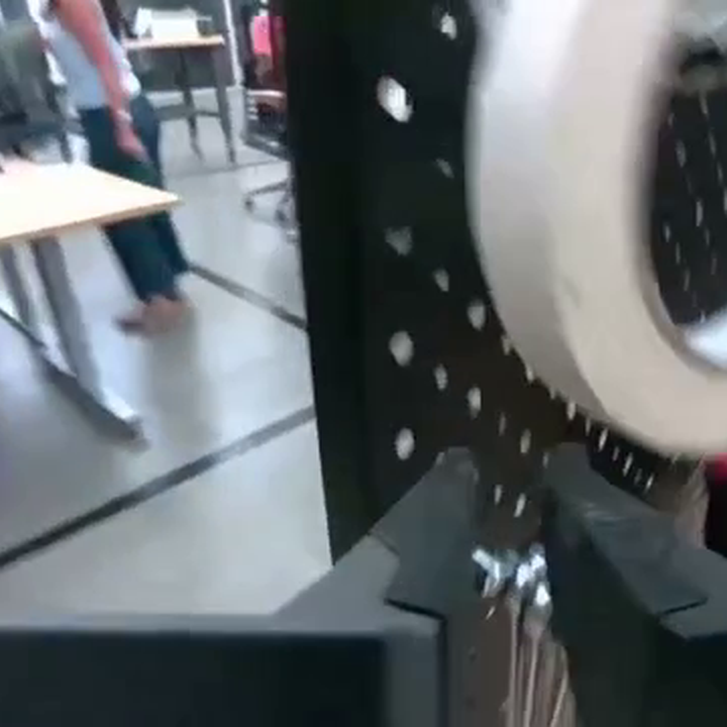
Robot, how far forward along the tool axis is the white tape roll located at 697,384 from your fingertips? Reply in plain English.
About 4.9 centimeters along the axis.
Sideways adjustment for the white tape roll located at 697,384? Reply in plain English.
About 4.8 centimeters right.
